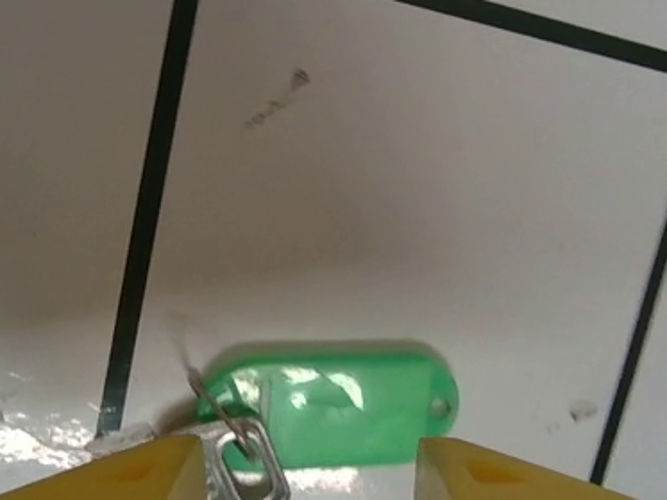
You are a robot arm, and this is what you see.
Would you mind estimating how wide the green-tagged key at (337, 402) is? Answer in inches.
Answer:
Just about 0.9 inches.
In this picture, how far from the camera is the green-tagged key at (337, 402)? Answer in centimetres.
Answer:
12.7 centimetres or so.
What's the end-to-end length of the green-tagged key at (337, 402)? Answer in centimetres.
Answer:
4.4 centimetres, roughly.
